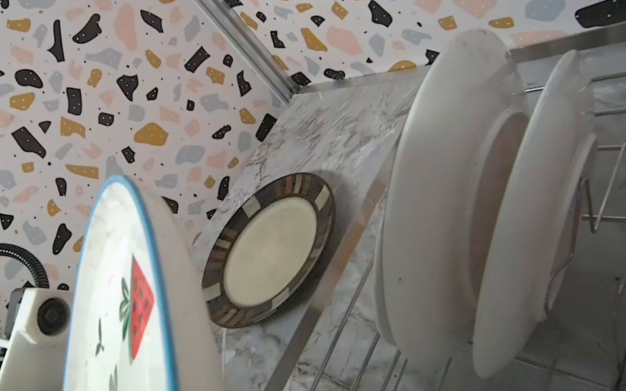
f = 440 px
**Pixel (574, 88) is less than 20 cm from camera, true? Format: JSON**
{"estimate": false}

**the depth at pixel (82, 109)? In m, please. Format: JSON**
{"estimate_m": 0.690}

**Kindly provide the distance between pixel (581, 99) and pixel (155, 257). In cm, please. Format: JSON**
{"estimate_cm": 24.4}

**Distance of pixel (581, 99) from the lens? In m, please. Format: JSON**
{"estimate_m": 0.257}

